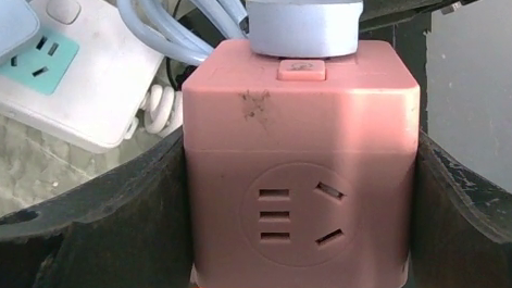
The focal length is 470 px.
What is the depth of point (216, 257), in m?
0.12
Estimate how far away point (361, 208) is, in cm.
11.8
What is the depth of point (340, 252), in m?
0.12
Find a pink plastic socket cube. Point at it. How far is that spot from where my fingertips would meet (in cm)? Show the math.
Where the fingertips would meet: pixel (307, 134), depth ≈ 14.9 cm
Pink plastic socket cube: pixel (300, 125), depth ≈ 11.4 cm
Forward = object depth − fingertip depth = 11.4 − 14.9 = -3.5 cm
Right of the fingertips ≈ 0.0 cm
Down from the fingertips ≈ -0.6 cm
Straight-line distance = √(forward² + right² + down²) = √((-3.5)² + 0.0² + (-0.6)²) = 3.6 cm
